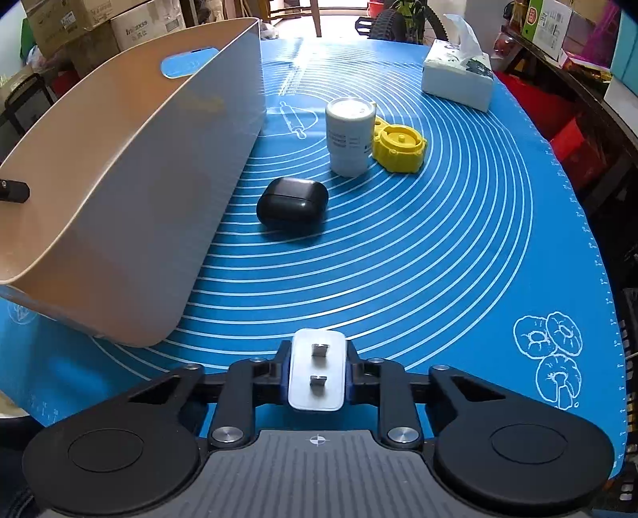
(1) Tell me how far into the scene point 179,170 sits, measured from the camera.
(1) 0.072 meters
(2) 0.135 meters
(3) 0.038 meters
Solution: (2) 0.135 meters
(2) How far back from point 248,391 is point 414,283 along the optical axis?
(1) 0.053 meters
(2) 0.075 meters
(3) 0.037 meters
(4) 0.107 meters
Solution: (4) 0.107 meters
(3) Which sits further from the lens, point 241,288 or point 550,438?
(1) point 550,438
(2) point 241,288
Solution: (2) point 241,288
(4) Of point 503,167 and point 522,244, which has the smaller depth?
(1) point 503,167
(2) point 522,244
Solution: (2) point 522,244
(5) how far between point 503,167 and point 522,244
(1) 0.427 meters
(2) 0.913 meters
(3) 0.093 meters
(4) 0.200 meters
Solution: (3) 0.093 meters
